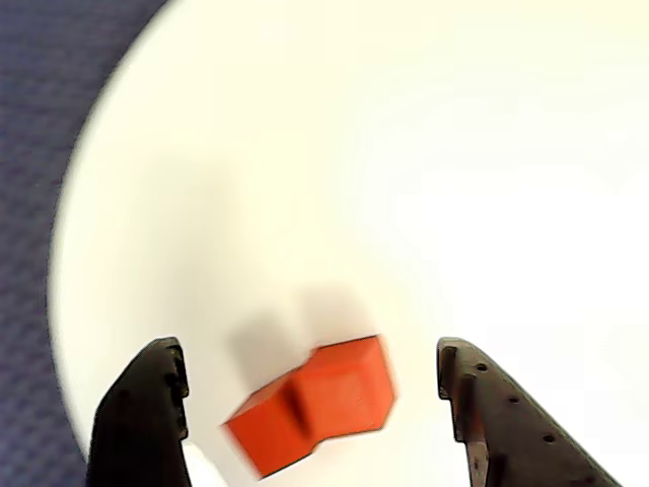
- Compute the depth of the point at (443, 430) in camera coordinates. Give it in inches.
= 7.0
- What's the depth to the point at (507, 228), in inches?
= 6.6
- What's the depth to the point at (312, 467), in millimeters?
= 183
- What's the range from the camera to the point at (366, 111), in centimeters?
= 16.9
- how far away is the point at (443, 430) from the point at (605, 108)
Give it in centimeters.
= 11.8
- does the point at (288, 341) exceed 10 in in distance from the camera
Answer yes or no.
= No
